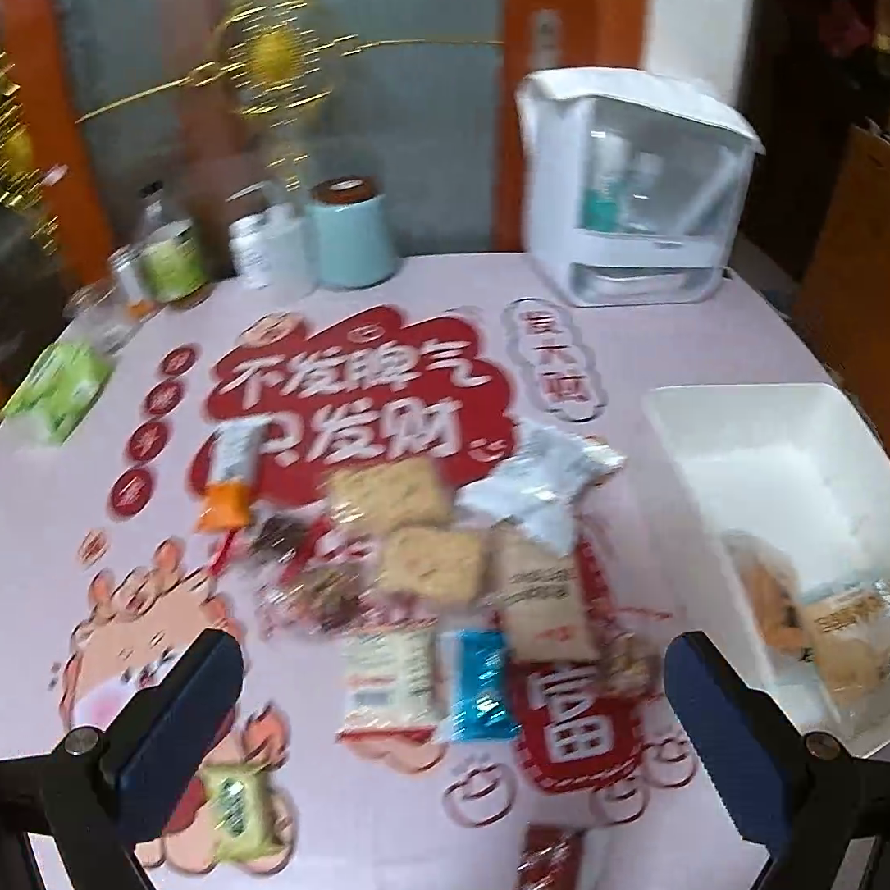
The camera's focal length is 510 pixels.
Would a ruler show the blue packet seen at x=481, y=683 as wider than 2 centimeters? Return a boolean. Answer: true
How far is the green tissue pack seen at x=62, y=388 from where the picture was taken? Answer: 48.1 centimeters
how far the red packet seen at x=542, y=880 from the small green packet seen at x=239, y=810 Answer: 19.6 centimeters
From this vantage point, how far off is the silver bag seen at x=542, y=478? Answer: 36.4 centimeters
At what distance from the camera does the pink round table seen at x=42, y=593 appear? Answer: 35.8 centimeters
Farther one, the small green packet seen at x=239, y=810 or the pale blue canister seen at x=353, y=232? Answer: the pale blue canister
